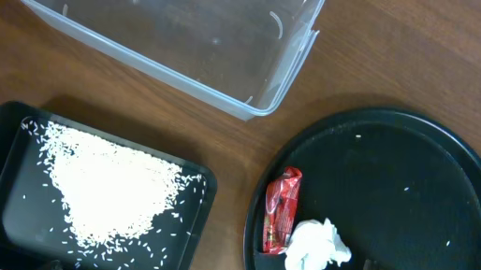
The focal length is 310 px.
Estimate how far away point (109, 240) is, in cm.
38.1
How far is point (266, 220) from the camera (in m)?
0.385
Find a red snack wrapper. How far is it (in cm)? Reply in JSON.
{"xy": [283, 188], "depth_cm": 37.9}
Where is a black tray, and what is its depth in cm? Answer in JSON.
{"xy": [0, 236], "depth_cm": 37.2}
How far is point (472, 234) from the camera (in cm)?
42.2
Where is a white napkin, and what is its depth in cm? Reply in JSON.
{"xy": [318, 248], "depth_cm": 37.2}
